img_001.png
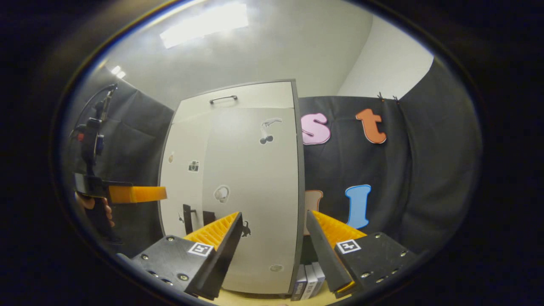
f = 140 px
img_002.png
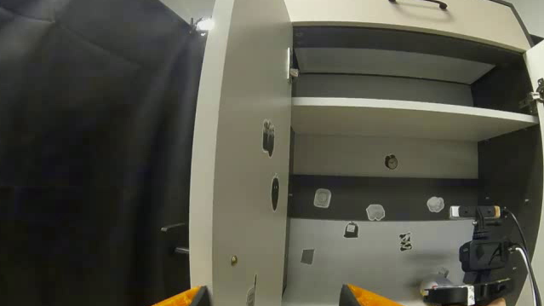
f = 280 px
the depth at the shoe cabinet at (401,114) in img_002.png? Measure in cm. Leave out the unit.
42.9

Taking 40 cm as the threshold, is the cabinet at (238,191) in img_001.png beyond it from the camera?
no

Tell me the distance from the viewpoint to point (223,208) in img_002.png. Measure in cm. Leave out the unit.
15.2

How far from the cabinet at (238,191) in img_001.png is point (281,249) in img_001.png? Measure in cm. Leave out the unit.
18.6

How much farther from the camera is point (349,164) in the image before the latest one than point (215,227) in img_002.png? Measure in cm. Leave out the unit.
44.0

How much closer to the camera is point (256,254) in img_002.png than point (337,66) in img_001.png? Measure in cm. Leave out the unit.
107.5

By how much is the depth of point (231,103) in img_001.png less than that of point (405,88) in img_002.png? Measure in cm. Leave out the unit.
26.8

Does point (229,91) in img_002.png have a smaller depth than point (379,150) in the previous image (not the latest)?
yes

